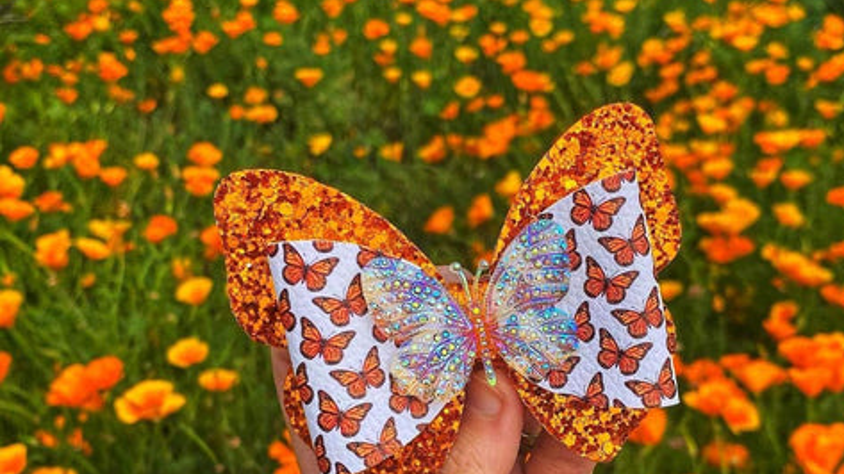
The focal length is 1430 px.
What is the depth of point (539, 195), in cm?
37.8
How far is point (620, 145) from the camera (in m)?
0.38
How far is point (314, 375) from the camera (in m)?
0.35
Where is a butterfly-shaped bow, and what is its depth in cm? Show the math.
Pixel: (461, 321)
Opposite edges: (250, 335), (671, 257)
Span in pixels = sqrt((671 - 250)**2 + (335 - 257)**2) = 428 px
True span ~ 10.8 cm
Distance = focal length * true span / span in pixels = 1430 * 10.8 / 428 = 36.1 cm
